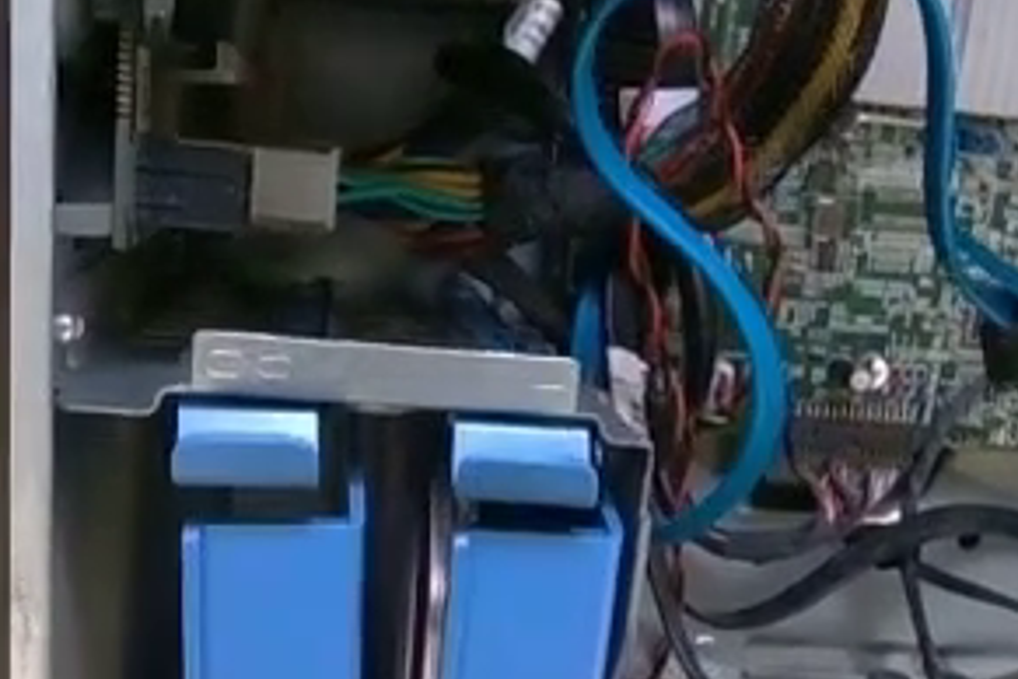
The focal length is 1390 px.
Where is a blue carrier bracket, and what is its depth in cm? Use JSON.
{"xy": [533, 610], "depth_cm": 16.7}
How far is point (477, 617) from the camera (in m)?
0.167
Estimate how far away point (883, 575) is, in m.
0.323
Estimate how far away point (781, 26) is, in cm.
22.4
